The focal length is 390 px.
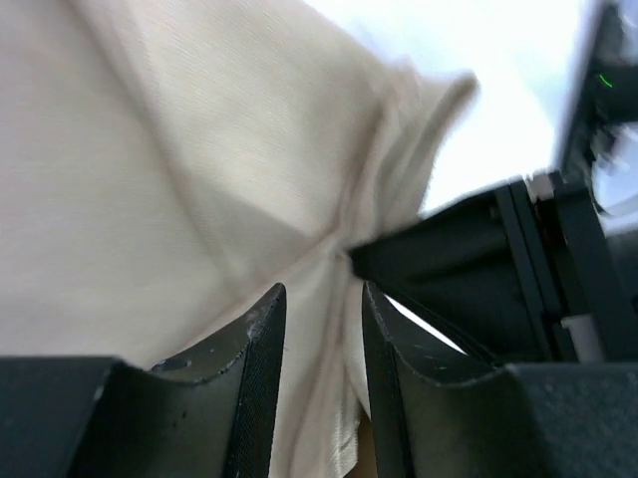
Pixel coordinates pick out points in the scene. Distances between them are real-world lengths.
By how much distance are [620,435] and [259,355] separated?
0.069 metres

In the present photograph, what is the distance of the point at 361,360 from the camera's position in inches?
7.41

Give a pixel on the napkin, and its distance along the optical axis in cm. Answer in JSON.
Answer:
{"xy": [200, 149], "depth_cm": 14.4}

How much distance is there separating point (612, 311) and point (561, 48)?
1.092 feet

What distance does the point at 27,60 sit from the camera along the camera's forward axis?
11.1cm

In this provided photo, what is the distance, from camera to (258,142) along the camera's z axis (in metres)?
0.160

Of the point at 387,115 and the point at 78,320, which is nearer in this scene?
the point at 78,320

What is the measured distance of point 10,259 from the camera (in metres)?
0.112

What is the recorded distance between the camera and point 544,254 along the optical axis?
0.129 metres

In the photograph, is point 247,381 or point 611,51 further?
point 611,51

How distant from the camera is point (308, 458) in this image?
17.9 centimetres

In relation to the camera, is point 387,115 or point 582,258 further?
point 387,115

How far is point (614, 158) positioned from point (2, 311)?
54.1cm

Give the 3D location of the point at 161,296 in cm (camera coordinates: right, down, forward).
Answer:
(-5.9, 2.0, 14.0)

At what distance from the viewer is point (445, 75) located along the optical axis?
242 mm

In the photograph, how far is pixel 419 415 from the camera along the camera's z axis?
0.185 ft

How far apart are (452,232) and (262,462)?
11.2 cm

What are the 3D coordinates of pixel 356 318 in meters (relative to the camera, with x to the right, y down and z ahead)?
(0.016, 0.038, 0.191)
